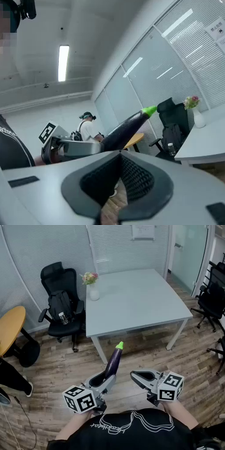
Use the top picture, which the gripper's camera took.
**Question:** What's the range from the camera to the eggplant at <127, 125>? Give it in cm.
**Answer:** 16.5 centimeters.

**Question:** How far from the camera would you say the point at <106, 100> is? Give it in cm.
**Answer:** 310.7 centimeters.

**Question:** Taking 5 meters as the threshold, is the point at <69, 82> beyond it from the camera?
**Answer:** No.

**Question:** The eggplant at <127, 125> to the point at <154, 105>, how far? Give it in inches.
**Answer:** 66.4 inches.

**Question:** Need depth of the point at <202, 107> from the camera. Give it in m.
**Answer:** 0.946 meters.

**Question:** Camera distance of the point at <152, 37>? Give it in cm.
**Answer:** 126.1 centimeters.

